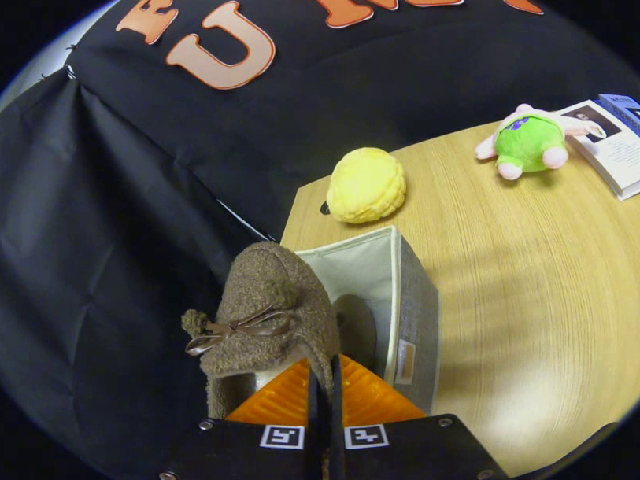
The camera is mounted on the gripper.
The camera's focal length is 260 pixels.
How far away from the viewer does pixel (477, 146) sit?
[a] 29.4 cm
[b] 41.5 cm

[b] 41.5 cm

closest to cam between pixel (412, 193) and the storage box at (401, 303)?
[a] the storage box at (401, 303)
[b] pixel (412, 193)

[a] the storage box at (401, 303)

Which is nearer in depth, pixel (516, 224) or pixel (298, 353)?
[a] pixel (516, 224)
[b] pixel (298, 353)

[b] pixel (298, 353)

